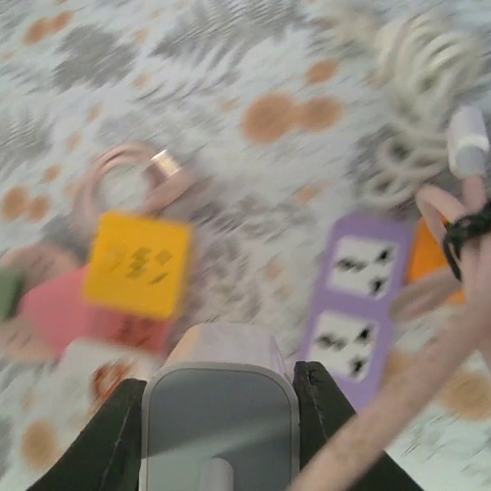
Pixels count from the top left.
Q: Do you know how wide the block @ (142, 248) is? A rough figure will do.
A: 0.06 m
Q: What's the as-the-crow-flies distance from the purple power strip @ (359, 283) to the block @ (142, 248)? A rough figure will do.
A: 0.14 m
